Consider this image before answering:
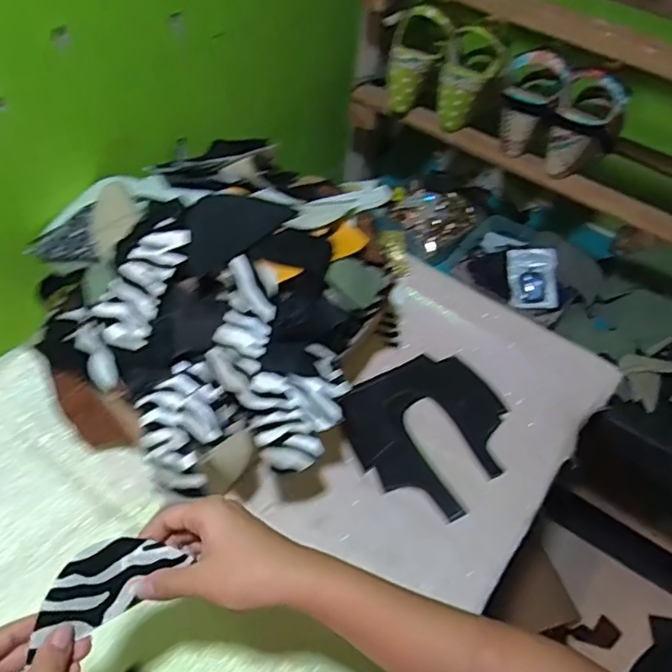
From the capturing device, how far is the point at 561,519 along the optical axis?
139.1 cm

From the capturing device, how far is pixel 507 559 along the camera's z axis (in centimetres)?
60.0

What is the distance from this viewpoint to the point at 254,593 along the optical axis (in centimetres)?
37.7

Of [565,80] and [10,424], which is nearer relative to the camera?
[10,424]

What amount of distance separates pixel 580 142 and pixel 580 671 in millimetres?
611

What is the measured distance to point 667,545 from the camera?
1170mm

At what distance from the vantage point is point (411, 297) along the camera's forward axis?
809 mm

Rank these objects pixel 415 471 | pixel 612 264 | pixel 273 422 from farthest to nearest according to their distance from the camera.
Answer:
pixel 612 264 → pixel 415 471 → pixel 273 422

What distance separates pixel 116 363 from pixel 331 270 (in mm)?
223

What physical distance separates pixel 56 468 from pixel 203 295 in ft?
0.85

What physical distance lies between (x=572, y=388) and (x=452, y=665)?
456mm

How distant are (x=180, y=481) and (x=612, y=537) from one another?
1.11 m

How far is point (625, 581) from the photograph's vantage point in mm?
1340

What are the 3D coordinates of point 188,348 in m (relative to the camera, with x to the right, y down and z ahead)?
(-0.134, 0.011, 0.539)

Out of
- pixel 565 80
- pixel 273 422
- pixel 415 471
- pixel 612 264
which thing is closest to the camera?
pixel 273 422

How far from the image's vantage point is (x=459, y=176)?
4.022 feet

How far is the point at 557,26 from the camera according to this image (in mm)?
724

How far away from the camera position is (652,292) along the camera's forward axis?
3.111 feet

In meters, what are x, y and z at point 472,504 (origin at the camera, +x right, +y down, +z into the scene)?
(0.147, 0.182, 0.637)

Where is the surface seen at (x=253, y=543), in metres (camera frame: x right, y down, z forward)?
(-0.055, 0.137, 0.389)

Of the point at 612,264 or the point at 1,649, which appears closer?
the point at 1,649

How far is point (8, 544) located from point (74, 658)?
0.896 ft

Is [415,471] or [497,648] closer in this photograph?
[497,648]
